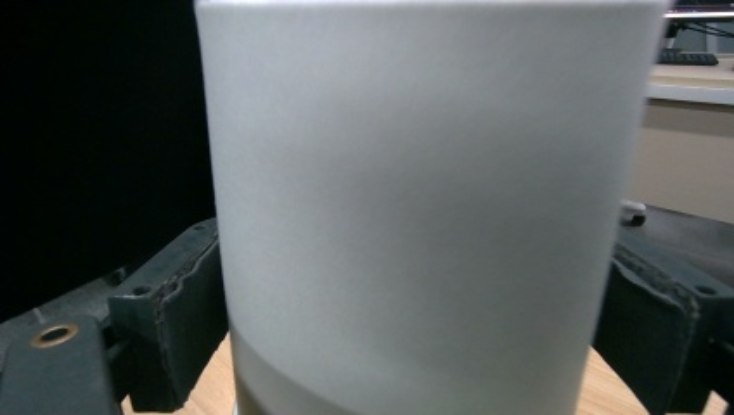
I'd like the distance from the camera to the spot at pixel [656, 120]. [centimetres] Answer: 117.6 centimetres
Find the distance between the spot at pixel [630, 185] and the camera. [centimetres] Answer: 130.5 centimetres
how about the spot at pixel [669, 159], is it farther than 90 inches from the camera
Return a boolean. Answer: false
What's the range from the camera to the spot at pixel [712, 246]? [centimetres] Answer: 155.9 centimetres
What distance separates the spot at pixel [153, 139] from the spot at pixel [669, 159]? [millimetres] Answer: 1598 millimetres
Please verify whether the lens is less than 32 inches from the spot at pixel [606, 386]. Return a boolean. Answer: true
